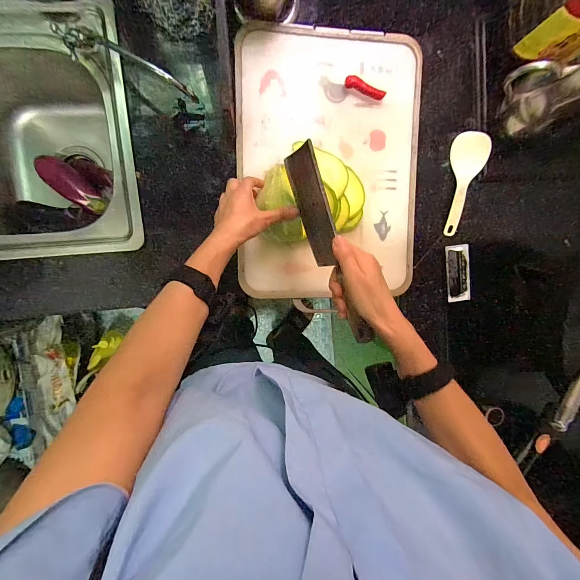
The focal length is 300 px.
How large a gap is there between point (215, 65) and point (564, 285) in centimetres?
75.7

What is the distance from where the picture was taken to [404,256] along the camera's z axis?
1.807ft

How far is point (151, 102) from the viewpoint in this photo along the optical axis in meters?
0.50

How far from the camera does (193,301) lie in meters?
0.33

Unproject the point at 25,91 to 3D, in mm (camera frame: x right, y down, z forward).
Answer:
(-536, -402, 610)

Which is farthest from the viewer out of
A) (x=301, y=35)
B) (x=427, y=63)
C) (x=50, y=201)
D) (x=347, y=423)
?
(x=50, y=201)

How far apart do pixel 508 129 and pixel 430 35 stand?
221 millimetres

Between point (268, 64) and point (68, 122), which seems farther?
point (68, 122)

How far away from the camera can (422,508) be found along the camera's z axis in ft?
0.56

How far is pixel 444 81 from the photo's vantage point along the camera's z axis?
54.9 cm

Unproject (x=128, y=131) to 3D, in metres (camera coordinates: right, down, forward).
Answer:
(-0.265, -0.260, 0.493)

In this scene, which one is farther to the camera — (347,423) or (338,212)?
(338,212)

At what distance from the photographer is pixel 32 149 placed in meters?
0.62

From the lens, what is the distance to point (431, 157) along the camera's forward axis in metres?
0.56

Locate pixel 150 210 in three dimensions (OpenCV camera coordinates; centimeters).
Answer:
(-23.7, -13.5, 51.1)

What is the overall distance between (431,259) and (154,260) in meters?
0.51

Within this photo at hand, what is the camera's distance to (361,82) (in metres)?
0.50

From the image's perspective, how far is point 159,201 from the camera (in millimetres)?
512

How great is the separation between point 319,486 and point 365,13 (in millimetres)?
704

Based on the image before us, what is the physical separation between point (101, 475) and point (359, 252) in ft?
1.06

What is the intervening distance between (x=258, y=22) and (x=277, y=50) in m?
0.05

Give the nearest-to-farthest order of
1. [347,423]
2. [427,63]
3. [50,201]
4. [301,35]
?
[347,423], [301,35], [427,63], [50,201]

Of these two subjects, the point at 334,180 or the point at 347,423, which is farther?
the point at 334,180
